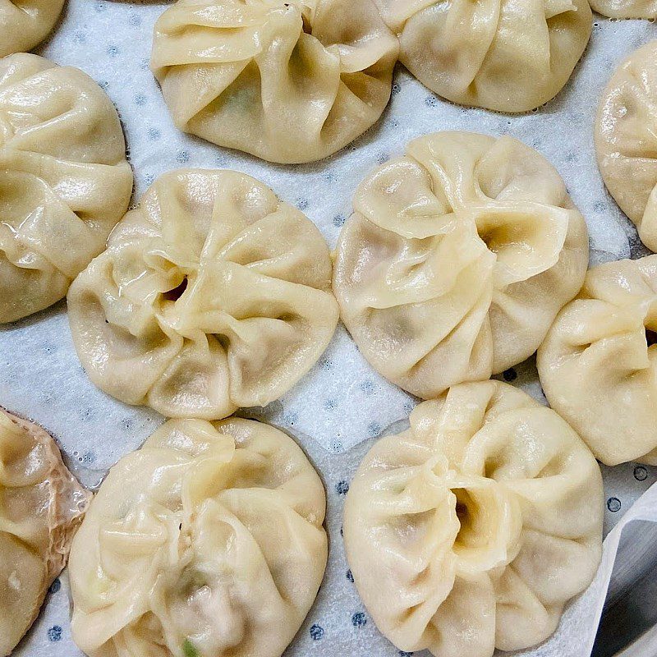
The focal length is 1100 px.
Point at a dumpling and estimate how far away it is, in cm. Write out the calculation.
Position in the image: (204, 297)
Edge pixels: (80, 359), (322, 238)
Apparent span = sqrt((322 - 80)^2 + (359 - 238)^2) = 271 px
Real span: about 6.3 cm
Depth = focal length * real span / apparent span = 1100 * 6.3 / 271 = 25.6 cm
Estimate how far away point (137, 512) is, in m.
0.240
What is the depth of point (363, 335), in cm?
26.0
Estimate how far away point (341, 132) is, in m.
0.272
